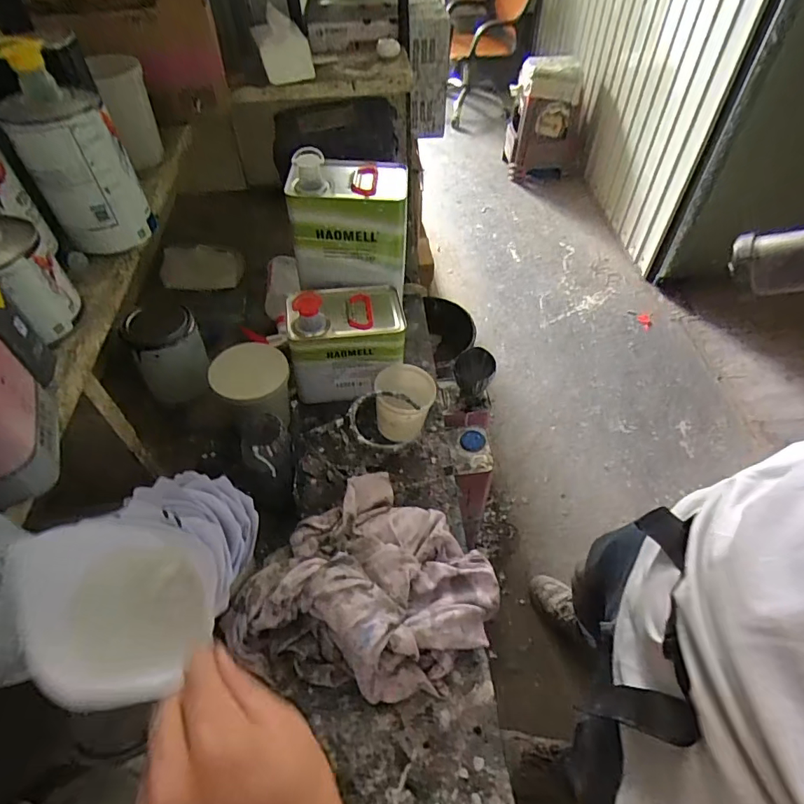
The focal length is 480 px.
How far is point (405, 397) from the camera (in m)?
0.71
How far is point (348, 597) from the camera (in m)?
0.52
